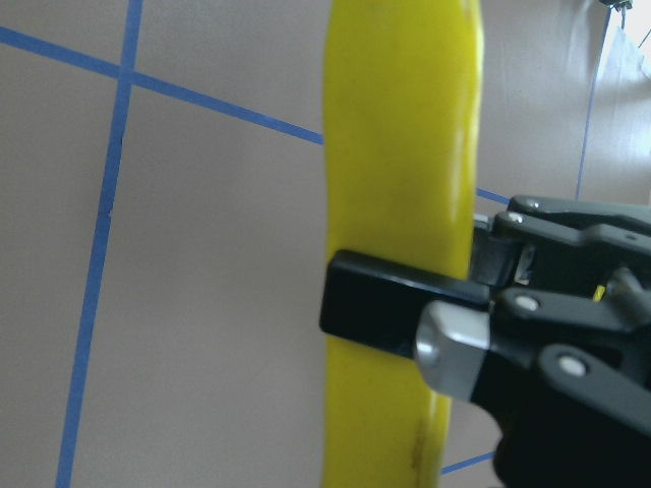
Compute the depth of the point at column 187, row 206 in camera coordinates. 0.39 m
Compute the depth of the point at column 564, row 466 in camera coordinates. 0.08 m
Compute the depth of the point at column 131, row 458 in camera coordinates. 0.38 m
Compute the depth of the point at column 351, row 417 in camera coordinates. 0.13 m
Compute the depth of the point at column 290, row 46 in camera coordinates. 0.44 m
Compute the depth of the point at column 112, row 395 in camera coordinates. 0.37 m
